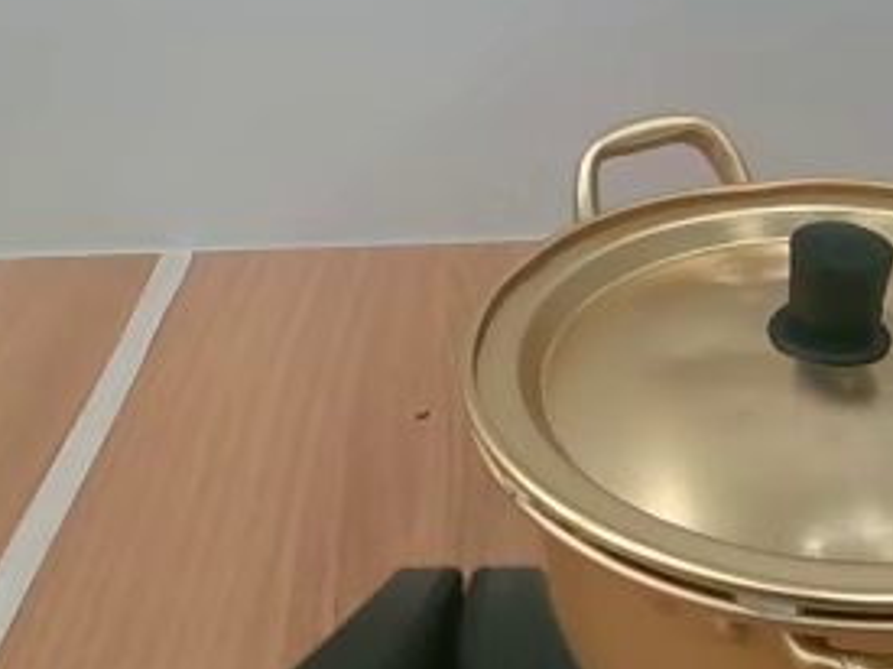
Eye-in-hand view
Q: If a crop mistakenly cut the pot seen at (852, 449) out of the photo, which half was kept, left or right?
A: left
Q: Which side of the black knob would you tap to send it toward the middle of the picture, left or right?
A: right
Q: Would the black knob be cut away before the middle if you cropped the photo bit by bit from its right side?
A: yes
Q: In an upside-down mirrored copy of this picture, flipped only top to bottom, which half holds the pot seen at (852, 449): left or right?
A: right
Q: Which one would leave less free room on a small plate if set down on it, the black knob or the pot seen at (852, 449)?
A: the pot
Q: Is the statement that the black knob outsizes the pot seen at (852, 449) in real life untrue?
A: yes
